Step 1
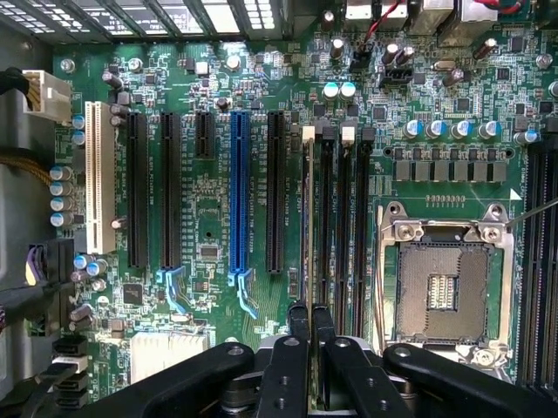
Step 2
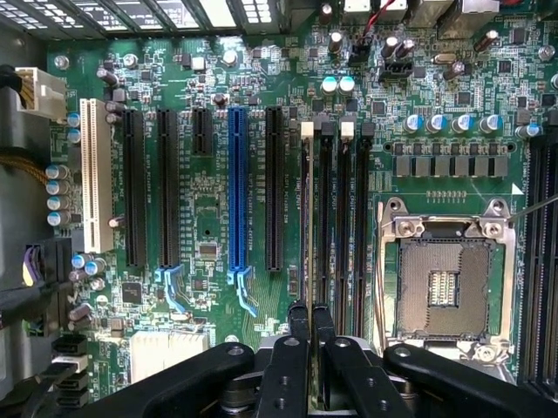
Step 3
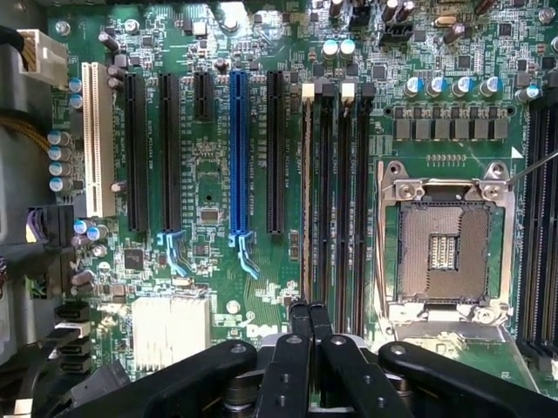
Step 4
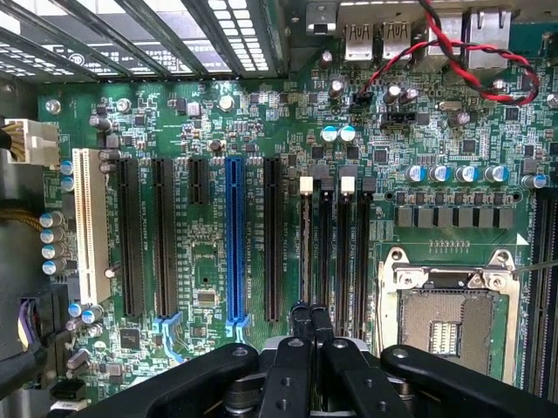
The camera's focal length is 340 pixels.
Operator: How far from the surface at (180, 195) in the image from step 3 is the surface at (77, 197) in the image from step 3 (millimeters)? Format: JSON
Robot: {"result_mm": 63}
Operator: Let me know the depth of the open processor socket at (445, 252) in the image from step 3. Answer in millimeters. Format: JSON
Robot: {"result_mm": 195}
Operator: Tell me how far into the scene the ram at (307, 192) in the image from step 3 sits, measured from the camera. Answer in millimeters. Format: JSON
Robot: {"result_mm": 195}
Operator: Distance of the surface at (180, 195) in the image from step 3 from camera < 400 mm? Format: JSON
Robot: {"result": true}
